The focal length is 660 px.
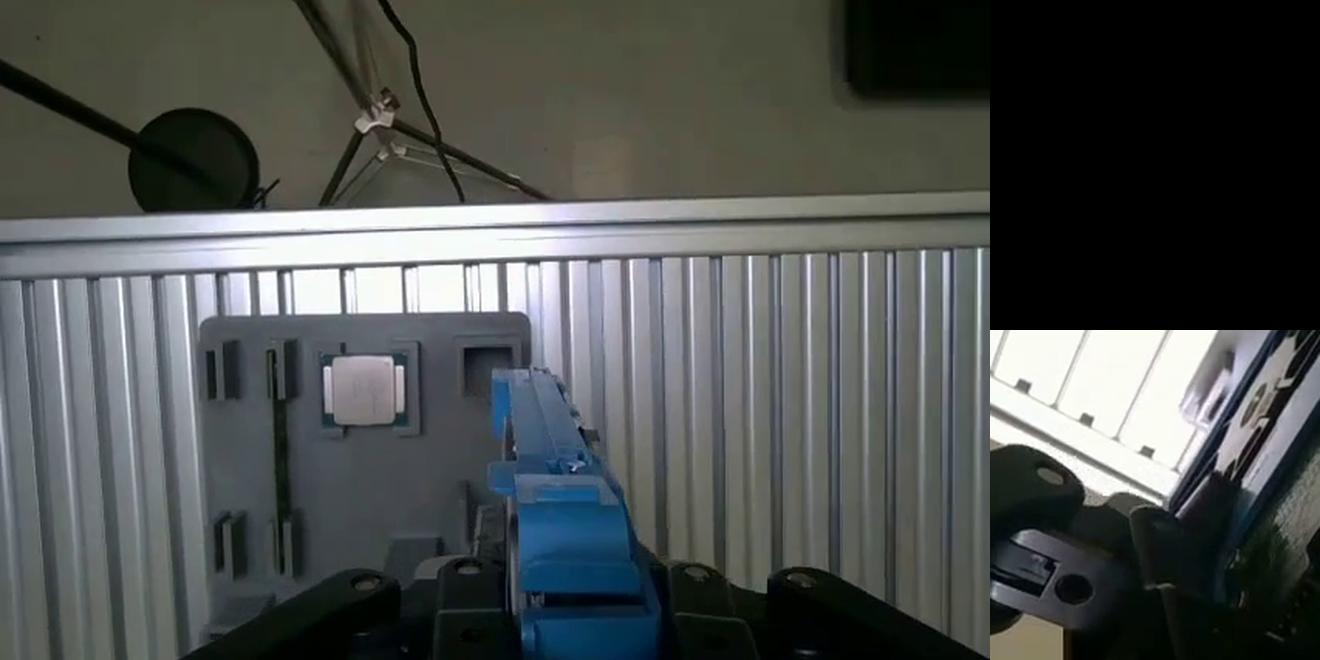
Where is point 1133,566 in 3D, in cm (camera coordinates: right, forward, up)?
(-0.3, 11.1, -1.2)

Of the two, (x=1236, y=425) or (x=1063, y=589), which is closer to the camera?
(x=1063, y=589)

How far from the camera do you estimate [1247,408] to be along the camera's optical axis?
17.4 centimetres

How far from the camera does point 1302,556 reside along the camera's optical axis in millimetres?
109

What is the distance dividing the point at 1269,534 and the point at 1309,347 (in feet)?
0.17

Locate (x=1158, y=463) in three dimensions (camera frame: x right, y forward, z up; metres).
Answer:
(0.003, 0.409, 0.019)

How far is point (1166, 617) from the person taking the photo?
9.1 centimetres

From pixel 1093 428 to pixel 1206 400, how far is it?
0.07 meters

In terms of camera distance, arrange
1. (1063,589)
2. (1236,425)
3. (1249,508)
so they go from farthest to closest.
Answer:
(1236,425) > (1249,508) > (1063,589)

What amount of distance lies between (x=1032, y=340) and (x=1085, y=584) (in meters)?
0.30

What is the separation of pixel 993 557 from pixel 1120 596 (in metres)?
0.02

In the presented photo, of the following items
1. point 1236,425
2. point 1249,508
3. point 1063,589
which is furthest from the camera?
point 1236,425

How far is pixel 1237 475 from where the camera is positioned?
0.15m

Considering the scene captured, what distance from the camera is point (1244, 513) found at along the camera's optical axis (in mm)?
133

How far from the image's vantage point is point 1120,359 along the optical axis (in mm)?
387

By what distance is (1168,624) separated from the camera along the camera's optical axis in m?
0.09

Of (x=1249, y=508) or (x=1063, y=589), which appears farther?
(x=1249, y=508)

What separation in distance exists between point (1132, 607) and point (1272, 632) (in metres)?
0.03

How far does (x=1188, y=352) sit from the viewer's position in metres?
0.38

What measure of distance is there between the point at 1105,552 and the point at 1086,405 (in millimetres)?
299

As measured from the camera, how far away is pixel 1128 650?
9.7 centimetres

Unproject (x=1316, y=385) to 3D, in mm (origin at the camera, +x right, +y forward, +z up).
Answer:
(32, 130, 22)
